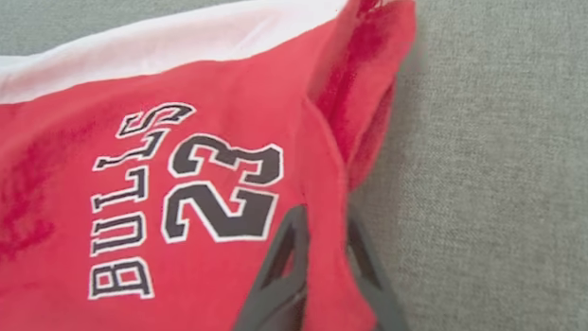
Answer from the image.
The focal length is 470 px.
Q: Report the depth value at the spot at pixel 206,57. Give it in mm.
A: 210 millimetres
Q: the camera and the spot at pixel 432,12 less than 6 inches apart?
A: no
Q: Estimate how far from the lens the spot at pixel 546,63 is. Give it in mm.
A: 170 millimetres
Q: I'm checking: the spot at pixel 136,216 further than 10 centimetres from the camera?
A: yes
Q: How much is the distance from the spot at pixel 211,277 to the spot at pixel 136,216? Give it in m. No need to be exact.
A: 0.04 metres
